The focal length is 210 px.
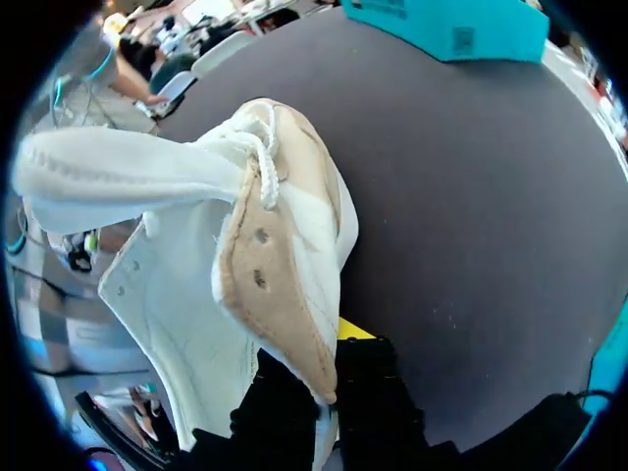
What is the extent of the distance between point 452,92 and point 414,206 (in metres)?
0.155

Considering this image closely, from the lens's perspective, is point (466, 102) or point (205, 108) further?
point (205, 108)

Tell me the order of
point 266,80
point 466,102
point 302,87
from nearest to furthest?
1. point 466,102
2. point 302,87
3. point 266,80

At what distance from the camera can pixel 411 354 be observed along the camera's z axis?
121 mm

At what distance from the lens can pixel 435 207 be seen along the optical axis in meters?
0.138

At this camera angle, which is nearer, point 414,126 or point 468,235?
point 468,235

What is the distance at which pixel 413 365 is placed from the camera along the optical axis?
0.389 feet

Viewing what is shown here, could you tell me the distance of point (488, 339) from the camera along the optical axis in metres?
0.103

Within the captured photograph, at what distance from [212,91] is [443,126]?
506 millimetres

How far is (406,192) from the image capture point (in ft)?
0.485

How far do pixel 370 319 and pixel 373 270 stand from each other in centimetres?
3.5

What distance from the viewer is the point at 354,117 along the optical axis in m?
0.180

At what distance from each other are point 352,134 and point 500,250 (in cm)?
16.2

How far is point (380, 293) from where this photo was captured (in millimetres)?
139

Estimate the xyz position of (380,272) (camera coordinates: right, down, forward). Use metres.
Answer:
(0.037, 0.022, 0.142)

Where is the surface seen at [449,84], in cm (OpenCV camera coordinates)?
(14.0, -18.0, 15.4)

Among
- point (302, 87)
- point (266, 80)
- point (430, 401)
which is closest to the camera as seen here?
point (430, 401)

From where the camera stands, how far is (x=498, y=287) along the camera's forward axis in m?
0.109

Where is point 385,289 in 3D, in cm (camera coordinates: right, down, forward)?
(4.0, 3.4, 13.8)

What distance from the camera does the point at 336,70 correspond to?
0.212 m

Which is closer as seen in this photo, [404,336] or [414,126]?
[404,336]

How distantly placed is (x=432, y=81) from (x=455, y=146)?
104mm

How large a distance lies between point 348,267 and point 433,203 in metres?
0.080
